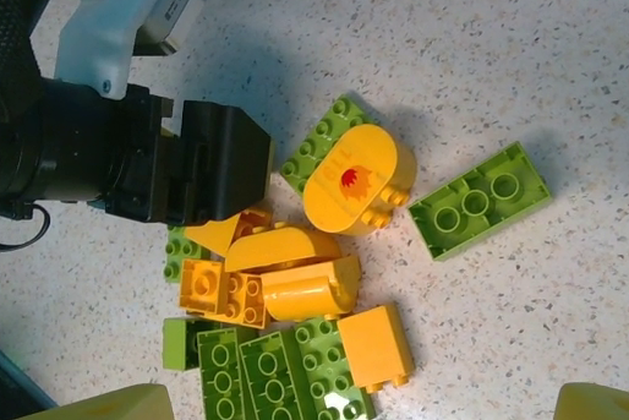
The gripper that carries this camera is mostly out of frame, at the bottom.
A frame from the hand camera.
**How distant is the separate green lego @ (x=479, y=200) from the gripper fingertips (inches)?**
~6.5 inches

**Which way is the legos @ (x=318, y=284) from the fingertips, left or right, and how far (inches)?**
left by 0.8 inches

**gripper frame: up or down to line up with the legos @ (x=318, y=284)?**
down

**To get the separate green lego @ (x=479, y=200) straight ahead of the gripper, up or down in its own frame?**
down

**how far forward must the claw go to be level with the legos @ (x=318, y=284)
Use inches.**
~5.8 inches

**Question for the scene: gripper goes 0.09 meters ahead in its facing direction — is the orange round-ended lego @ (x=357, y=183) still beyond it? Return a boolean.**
true

